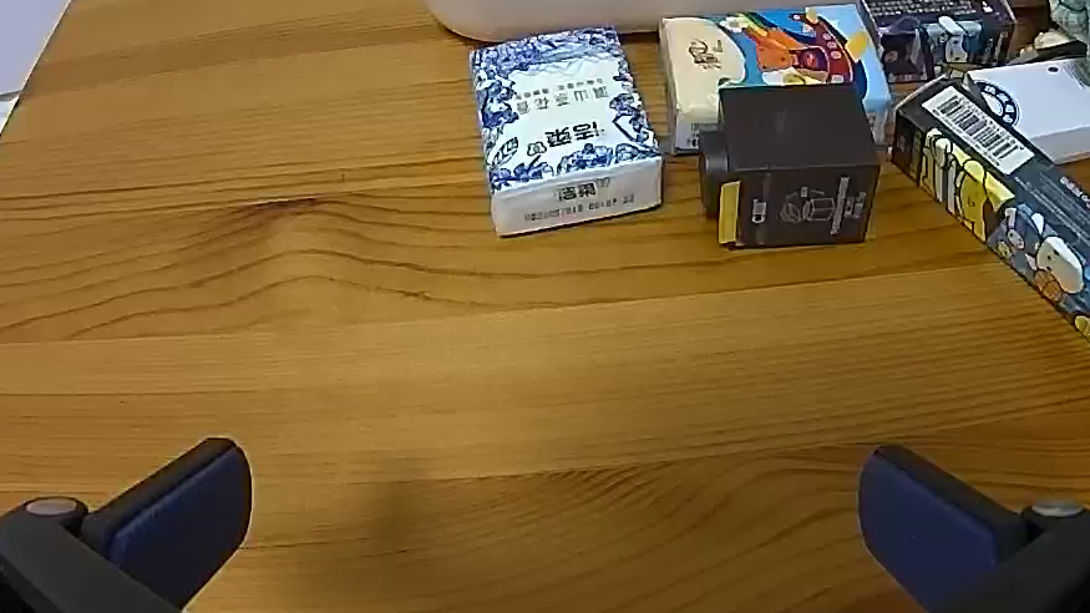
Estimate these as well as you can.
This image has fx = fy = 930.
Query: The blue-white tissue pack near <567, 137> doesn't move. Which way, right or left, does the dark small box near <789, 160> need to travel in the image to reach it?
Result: left
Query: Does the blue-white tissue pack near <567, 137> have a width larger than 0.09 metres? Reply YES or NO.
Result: NO
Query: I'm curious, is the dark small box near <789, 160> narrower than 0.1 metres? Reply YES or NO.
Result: YES
